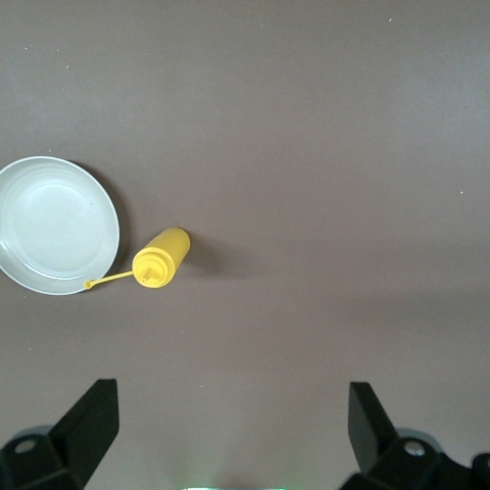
TCP correction for the yellow squeeze bottle at 154,265 = Left 4.1 inches / up 0.3 inches
end effector to the yellow squeeze bottle at 154,265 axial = 10.6 inches
